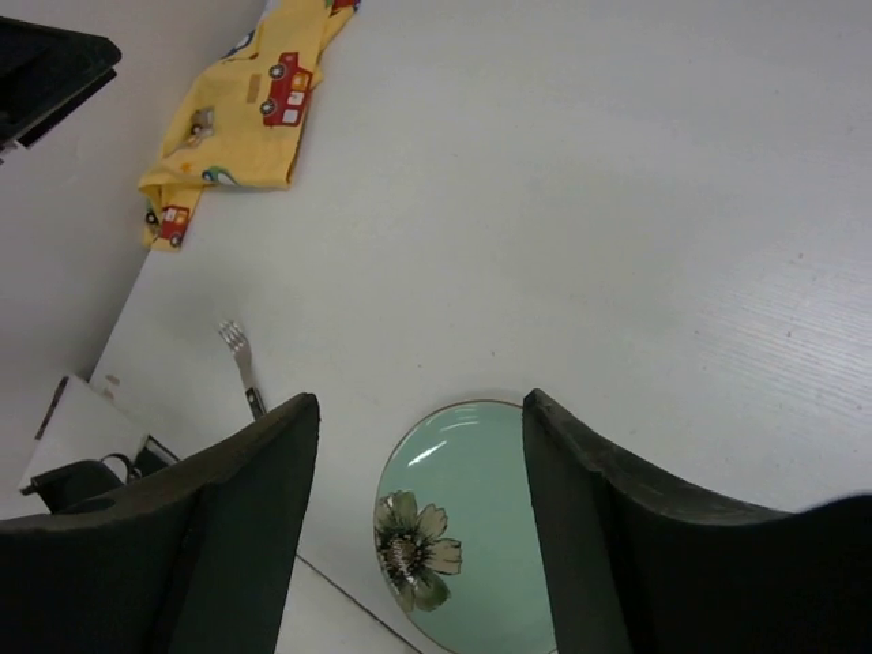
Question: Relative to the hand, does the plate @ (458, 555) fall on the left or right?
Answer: In this image, the plate sits on the gripper's right.

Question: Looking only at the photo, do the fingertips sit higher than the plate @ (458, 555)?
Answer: Yes.

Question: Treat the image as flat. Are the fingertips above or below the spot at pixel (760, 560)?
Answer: The fingertips appear above the spot at pixel (760, 560) in the image.

